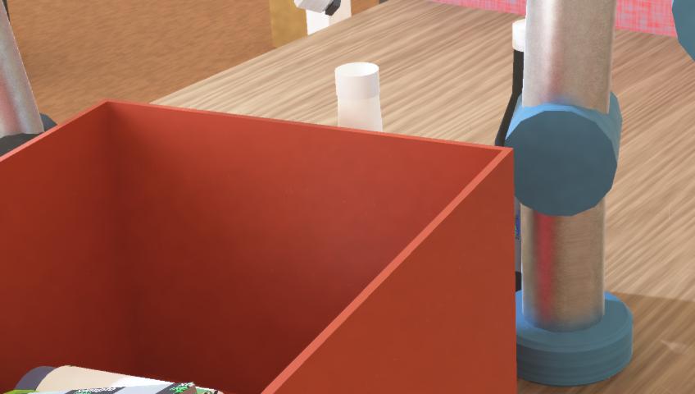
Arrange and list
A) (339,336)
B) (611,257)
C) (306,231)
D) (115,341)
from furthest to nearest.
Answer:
1. (611,257)
2. (115,341)
3. (306,231)
4. (339,336)

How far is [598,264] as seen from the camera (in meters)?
0.98

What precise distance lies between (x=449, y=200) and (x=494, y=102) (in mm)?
698

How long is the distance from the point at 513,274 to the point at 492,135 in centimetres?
60.0

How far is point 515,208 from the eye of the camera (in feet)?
3.46

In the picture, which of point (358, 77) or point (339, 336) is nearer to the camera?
point (339, 336)

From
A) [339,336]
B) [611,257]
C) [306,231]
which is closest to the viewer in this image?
[339,336]

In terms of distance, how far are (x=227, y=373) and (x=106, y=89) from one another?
8.815 ft

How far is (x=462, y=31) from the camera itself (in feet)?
5.87

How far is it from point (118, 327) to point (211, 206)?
0.12 metres

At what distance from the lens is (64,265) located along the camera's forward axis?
93.5cm

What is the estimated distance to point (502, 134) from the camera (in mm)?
1048

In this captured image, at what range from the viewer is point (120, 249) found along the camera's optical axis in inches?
39.02

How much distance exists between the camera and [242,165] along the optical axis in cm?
92.3

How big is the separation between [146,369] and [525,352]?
0.28 meters

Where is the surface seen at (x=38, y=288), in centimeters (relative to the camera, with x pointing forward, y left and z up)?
(91.3, 20.4, -6.0)

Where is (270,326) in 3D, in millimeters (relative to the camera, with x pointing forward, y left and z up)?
(967, 54, -90)

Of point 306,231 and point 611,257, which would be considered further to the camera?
point 611,257

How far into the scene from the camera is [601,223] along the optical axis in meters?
0.98

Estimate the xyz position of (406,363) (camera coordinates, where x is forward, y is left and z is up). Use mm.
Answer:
(723, -31, -87)

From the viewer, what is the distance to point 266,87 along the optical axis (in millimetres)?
1636

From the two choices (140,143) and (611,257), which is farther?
(611,257)

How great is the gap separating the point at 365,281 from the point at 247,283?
0.309 ft
